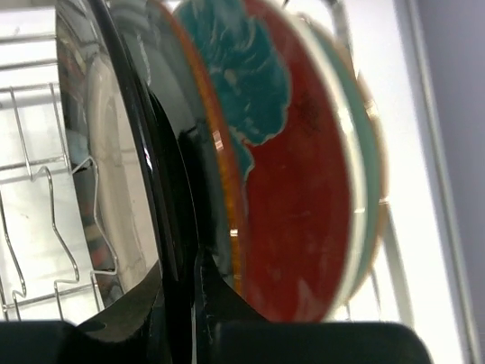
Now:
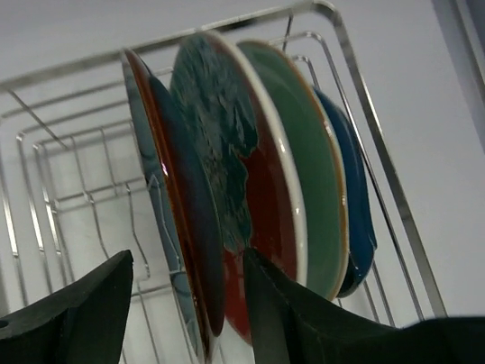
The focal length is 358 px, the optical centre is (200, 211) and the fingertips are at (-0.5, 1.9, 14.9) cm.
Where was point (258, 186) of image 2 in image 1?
[270, 178]
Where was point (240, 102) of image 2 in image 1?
[264, 78]
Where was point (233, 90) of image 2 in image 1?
[258, 63]
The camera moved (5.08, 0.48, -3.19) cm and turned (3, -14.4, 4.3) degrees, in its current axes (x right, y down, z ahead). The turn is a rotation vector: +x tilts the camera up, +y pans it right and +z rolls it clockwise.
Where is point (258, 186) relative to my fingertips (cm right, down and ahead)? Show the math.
Same point in image 1: (270, 178)
Lens distortion: small
Without the rotation = (270, 178) rotated by (-3, 14.4, -4.3) degrees = (368, 186)
Disparity in x = 368 − 258 = 110 px
Pixels from centre = 368 − 200 = 168 px
Depth = (focal length × move right − pixels from centre × move ahead) / disparity = (358 × 5.08 − 168 × (-3.19)) / 110 = (1818.64 − (-535.92)) / 110 = 2354.56 / 110 = 21.4 cm
Right of the camera = (x − centre x) × depth / focal length = (258 − 200) × 21.4 / 358 = 3.5 cm
Down from the camera = (y − centre y) × depth / focal length = (186 − 211) × 21.4 / 358 = -1.5 cm
From the fingertips = (right, down, depth) − fingertips = (3.5, -1.5, 21.4) − (-0.5, 1.9, 14.9) = (4.0, -3.4, 6.5) cm
If I closed now, would that point be between the fingertips? no
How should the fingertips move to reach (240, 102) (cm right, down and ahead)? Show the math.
Same point in image 1: (264, 78)
Lens distortion: small
Without the rotation = (264, 78) rotated by (-3, 14.4, -4.3) degrees = (351, 82)
Disparity in x = 351 − 240 = 111 px
Pixels from centre = 351 − 200 = 151 px
Depth = (focal length × move right − pixels from centre × move ahead) / disparity = (358 × 5.08 − 151 × (-3.19)) / 111 = (1818.64 − (-481.69)) / 111 = 2300.33 / 111 = 20.7 cm
Right of the camera = (x − centre x) × depth / focal length = (240 − 200) × 20.7 / 358 = 2.3 cm
Down from the camera = (y − centre y) × depth / focal length = (102 − 211) × 20.7 / 358 = -6.3 cm
From the fingertips = (right, down, depth) − fingertips = (2.3, -6.3, 20.7) − (-0.5, 1.9, 14.9) = (2.8, -8.2, 5.8) cm
If I closed now, would that point be between the fingertips? no
